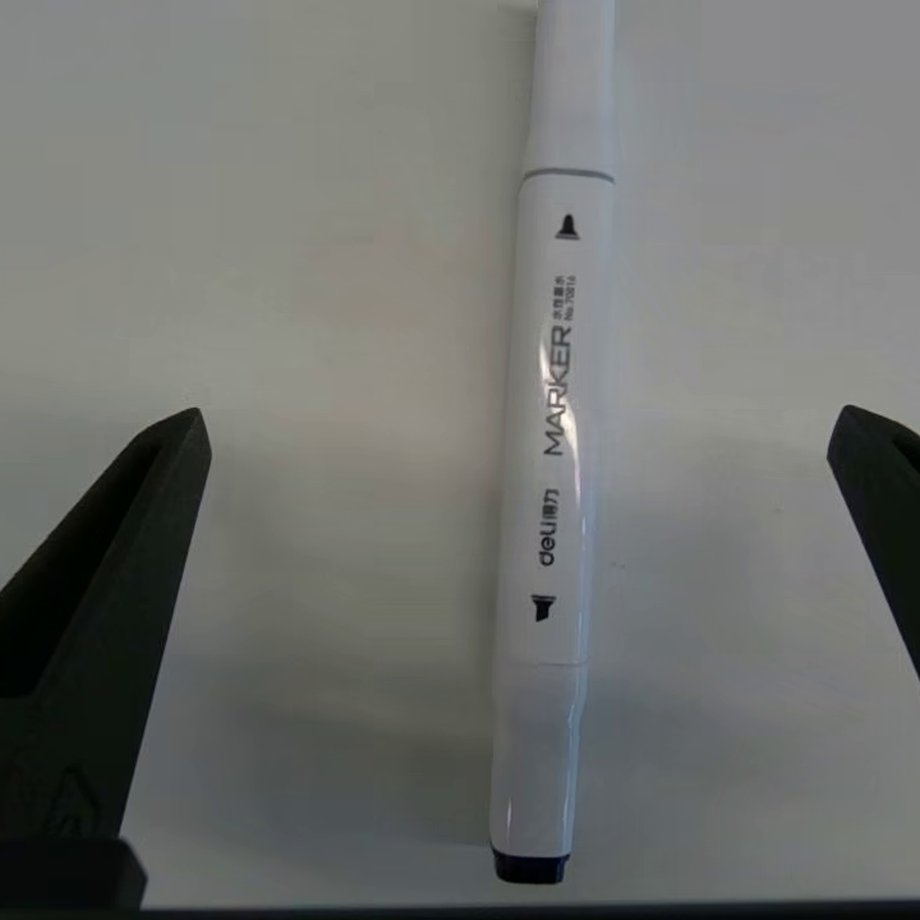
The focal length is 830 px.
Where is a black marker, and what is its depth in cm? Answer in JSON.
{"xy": [565, 256], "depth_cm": 14.3}
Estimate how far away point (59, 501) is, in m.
0.150
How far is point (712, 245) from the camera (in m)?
0.156
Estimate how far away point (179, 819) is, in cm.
14.8
